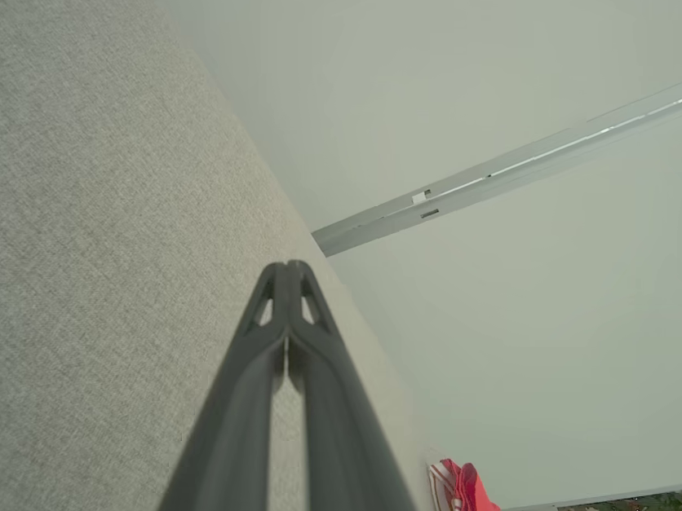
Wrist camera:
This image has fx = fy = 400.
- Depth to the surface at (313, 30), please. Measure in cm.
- 63.4 centimeters or so.
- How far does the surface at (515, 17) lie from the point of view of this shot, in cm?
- Its depth is about 61.7 centimeters.
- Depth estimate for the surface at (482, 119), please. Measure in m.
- I'd estimate 0.702 meters.
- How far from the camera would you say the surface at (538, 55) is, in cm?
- Close to 64.5 centimeters.
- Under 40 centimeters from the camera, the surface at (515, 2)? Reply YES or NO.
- NO
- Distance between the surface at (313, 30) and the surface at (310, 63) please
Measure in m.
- About 0.049 meters, straight-line.
